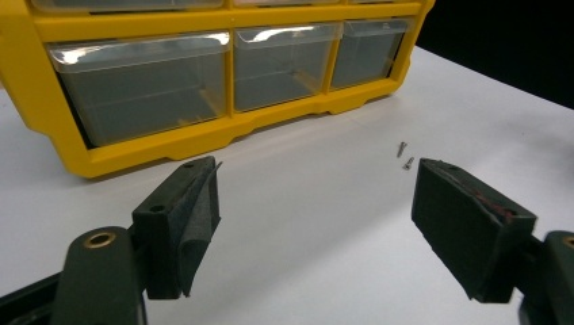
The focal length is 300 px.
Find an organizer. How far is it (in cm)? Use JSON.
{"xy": [144, 79], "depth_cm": 21.8}
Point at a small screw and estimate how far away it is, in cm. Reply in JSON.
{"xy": [404, 144], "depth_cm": 32.9}
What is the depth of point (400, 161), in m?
0.305
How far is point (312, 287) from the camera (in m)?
0.189
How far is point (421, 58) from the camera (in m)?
0.563
